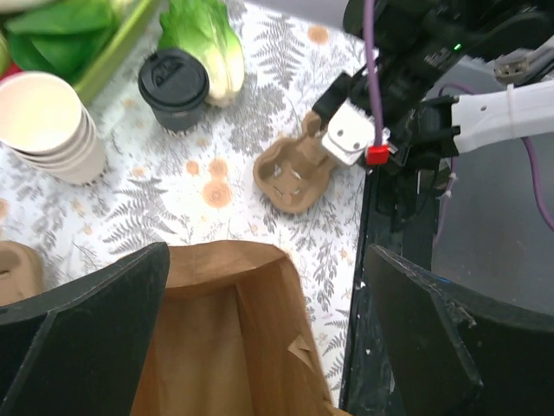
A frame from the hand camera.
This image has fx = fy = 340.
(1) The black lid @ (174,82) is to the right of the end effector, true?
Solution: No.
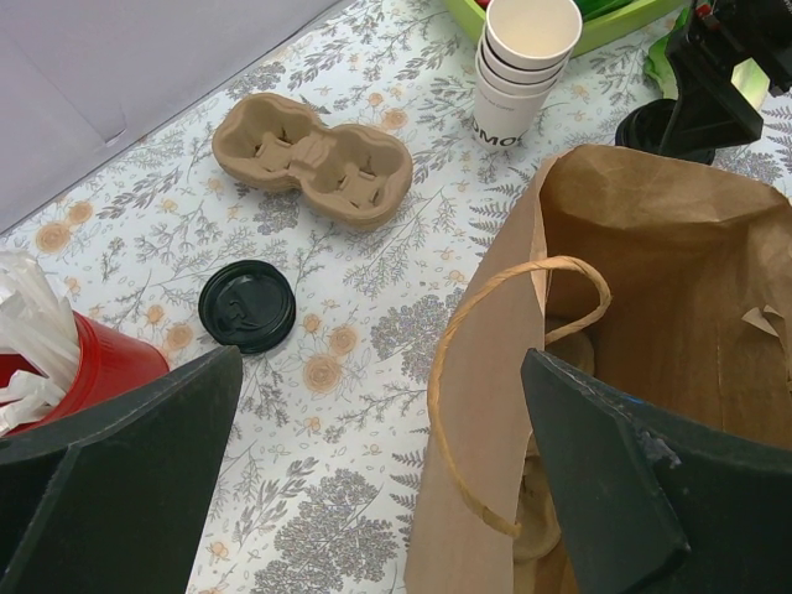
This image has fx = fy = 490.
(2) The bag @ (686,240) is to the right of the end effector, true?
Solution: Yes.
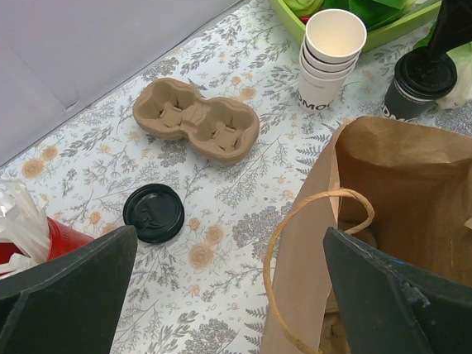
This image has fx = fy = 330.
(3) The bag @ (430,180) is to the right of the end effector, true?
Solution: Yes.
